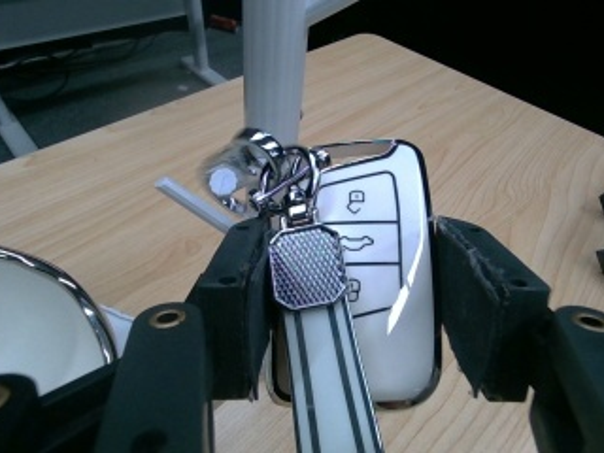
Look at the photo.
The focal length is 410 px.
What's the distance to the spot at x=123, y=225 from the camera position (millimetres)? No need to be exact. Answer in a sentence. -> It's roughly 309 millimeters from the lens.
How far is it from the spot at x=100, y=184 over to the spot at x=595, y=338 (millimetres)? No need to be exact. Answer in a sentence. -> That's roughly 351 millimeters.
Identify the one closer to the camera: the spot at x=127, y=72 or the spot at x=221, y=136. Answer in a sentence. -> It looks like the spot at x=221, y=136 is nearer.
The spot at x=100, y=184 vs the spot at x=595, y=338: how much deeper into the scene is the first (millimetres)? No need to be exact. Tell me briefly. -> Around 277 millimeters deeper.
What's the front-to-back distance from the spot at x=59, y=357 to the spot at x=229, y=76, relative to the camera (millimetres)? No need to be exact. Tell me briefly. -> Close to 1581 millimeters.
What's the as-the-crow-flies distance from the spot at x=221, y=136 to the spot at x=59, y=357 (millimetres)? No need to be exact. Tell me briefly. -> Around 243 millimeters, point to point.
